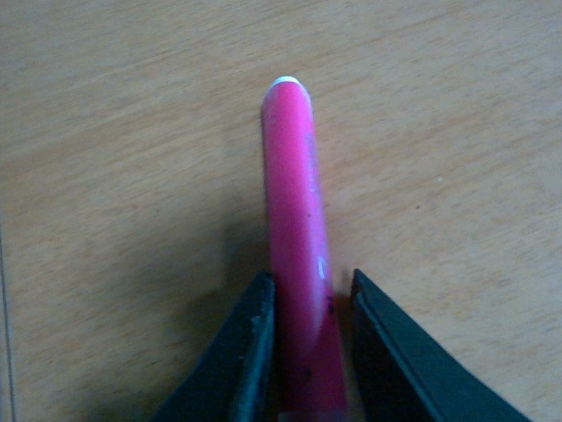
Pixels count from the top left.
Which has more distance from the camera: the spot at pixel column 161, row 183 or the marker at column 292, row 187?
spot at pixel column 161, row 183
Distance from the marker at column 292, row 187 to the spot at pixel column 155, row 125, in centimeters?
6.5
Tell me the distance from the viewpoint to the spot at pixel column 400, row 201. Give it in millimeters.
122
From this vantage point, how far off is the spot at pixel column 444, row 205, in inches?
4.8
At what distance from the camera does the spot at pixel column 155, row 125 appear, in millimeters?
141
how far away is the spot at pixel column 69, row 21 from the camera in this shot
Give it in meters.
0.172
